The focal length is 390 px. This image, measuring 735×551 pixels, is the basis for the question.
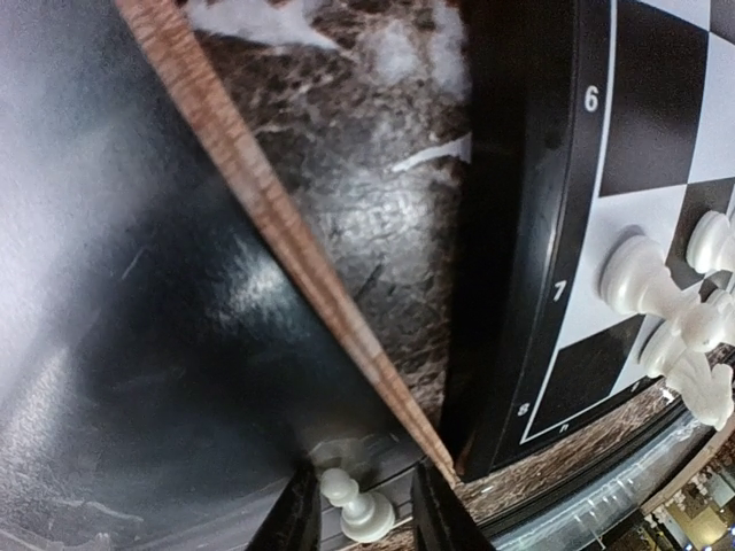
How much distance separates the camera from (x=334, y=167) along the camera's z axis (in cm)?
5.6

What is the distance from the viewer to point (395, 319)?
74mm

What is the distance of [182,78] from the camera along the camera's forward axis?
4.1 cm

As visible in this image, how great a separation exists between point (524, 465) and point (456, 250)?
0.119 m

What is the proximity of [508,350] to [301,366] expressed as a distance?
0.038 meters

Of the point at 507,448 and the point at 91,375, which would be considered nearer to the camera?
the point at 91,375

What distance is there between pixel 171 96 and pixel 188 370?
4.5 centimetres

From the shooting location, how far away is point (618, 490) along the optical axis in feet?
0.864

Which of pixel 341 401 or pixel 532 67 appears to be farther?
pixel 341 401

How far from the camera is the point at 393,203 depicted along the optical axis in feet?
0.202

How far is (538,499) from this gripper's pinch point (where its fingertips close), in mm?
150

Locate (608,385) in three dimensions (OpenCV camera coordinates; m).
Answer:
(0.068, 0.029, 0.089)

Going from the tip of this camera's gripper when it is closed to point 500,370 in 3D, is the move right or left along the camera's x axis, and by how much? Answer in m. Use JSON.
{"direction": "right", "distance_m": 0.024}

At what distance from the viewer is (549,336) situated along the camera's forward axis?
0.219 ft

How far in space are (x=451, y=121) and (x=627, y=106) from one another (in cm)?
2.8

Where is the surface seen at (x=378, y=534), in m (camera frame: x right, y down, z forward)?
(0.006, 0.078, 0.102)

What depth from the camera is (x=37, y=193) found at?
41 millimetres

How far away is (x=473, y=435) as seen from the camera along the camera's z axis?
81mm

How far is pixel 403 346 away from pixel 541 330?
0.091ft

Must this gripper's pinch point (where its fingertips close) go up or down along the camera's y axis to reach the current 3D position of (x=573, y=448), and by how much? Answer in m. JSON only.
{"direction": "down", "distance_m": 0.026}

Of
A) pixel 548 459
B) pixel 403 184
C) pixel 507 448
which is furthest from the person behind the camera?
pixel 548 459

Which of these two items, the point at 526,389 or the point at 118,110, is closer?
the point at 118,110

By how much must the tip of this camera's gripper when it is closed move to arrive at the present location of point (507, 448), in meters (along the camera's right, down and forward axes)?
(0.034, -0.012, -0.006)

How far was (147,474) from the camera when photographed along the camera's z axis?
7.5cm

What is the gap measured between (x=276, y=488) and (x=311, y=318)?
2.17 inches

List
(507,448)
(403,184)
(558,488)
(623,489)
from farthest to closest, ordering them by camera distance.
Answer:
(623,489)
(558,488)
(507,448)
(403,184)

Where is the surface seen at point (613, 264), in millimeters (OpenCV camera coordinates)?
(46, -2, 60)
